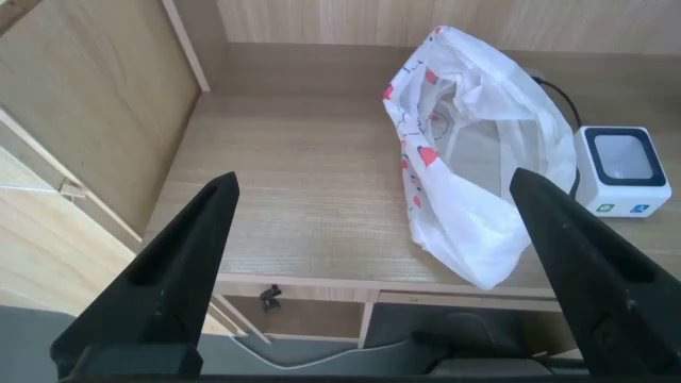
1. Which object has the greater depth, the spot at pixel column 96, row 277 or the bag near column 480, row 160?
The spot at pixel column 96, row 277
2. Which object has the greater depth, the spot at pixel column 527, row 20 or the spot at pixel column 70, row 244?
The spot at pixel column 527, row 20
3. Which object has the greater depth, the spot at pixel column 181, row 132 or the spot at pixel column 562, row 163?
The spot at pixel column 181, row 132
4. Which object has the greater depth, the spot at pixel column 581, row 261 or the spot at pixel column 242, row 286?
The spot at pixel column 242, row 286
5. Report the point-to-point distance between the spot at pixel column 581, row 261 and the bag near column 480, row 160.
47.0 cm
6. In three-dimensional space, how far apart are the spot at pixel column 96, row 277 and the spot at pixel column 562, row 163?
75.2 cm
